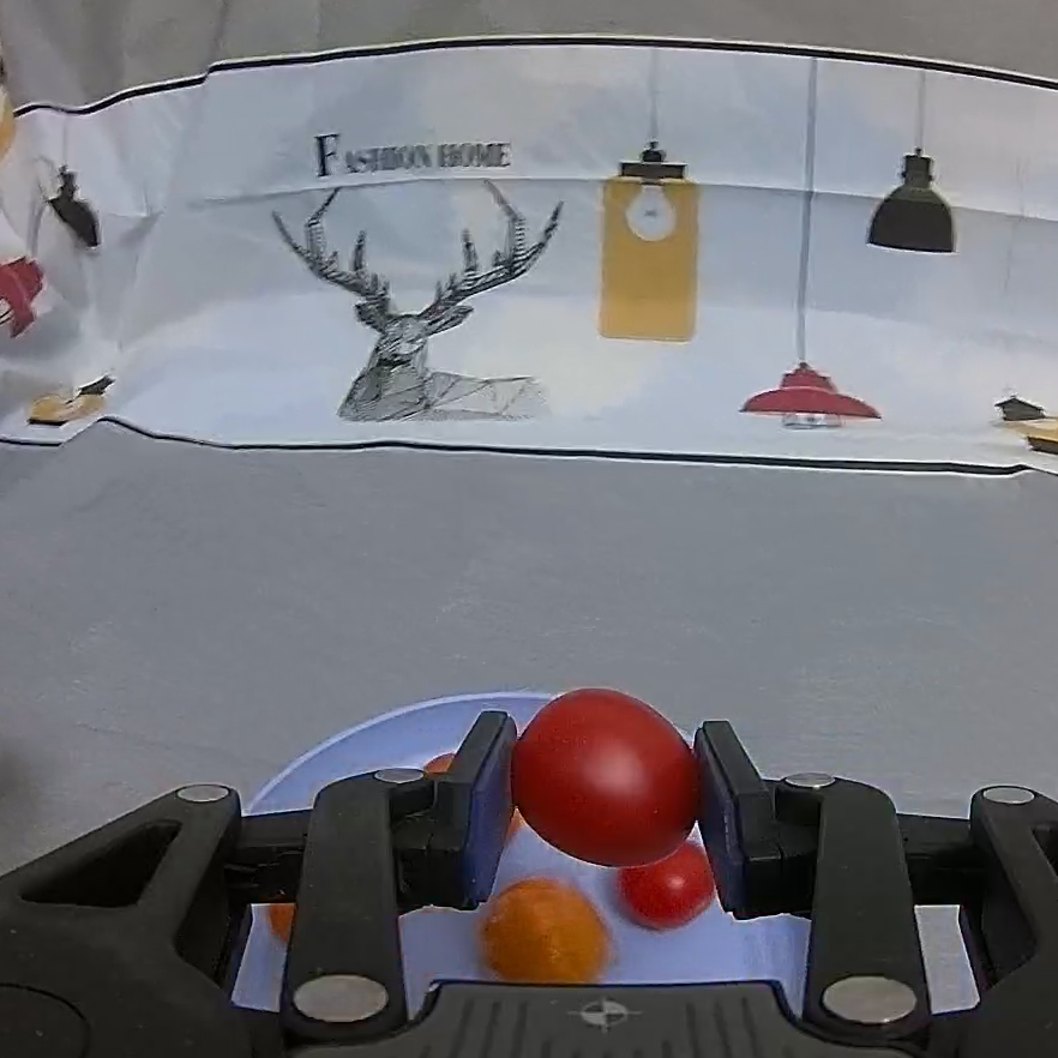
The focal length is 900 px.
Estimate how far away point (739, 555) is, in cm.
42.5
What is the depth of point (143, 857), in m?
0.077
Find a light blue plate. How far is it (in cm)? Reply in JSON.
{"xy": [719, 944], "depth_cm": 27.0}
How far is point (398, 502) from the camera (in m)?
0.457
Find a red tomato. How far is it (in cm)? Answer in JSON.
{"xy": [599, 771], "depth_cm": 12.9}
